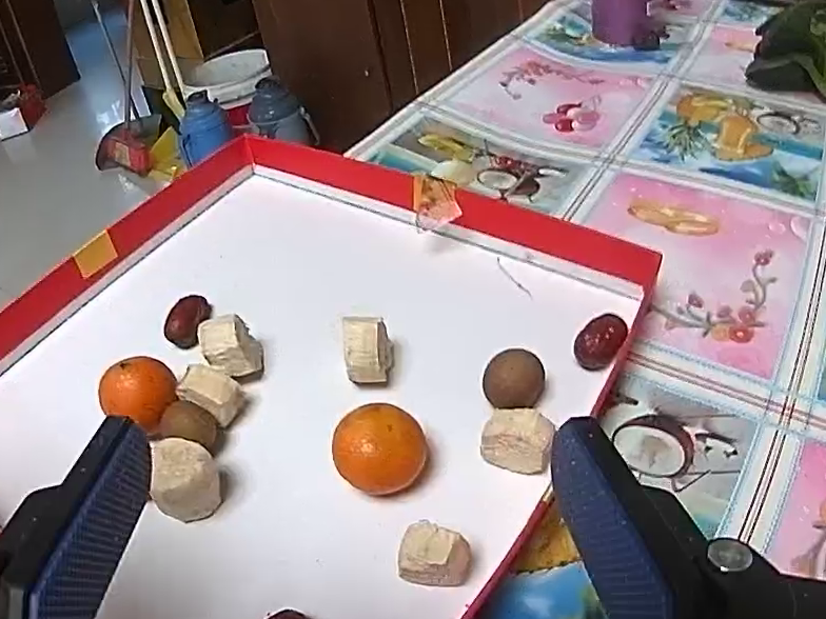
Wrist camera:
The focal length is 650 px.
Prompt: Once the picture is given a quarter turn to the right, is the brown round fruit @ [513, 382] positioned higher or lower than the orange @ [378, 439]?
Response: lower

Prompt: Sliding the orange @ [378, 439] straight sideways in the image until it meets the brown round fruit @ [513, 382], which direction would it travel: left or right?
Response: right

